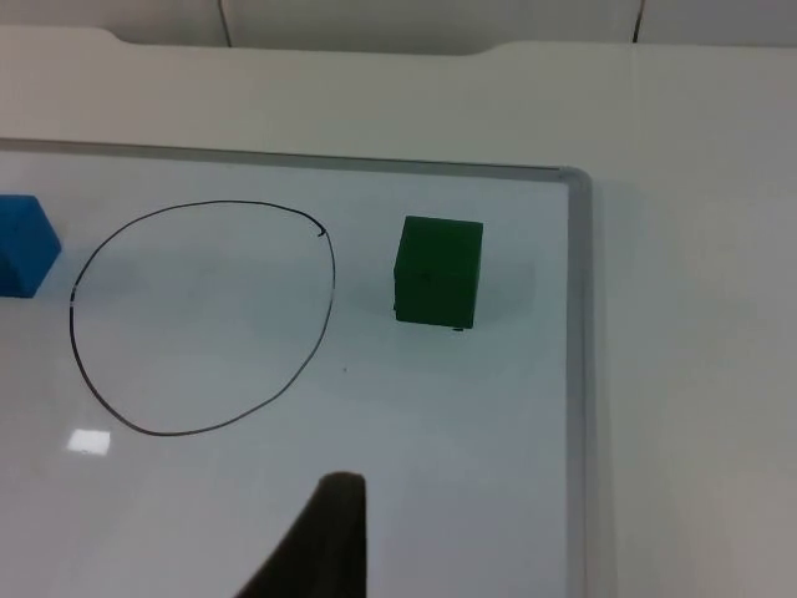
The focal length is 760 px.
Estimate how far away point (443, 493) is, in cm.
40.5
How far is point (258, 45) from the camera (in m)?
0.77
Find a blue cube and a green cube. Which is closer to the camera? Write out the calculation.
Blue cube: pixel (25, 246), depth ≈ 50.5 cm
Green cube: pixel (438, 270), depth ≈ 44.5 cm
Depths: 44.5 < 50.5
Answer: green cube
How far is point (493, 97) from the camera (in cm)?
65.3
